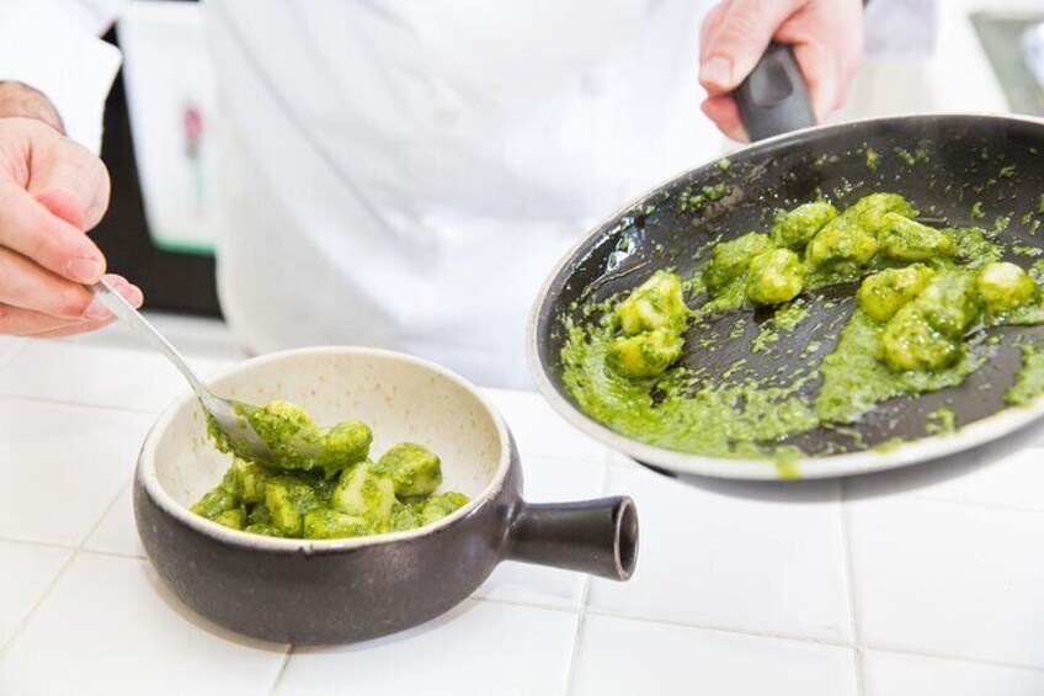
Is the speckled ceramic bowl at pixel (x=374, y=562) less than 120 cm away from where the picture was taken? Yes
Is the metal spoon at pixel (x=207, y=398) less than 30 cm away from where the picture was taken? No
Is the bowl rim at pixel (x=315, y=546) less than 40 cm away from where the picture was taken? No
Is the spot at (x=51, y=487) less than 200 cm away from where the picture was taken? Yes
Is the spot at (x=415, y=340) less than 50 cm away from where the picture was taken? No
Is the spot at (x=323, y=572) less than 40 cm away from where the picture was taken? No
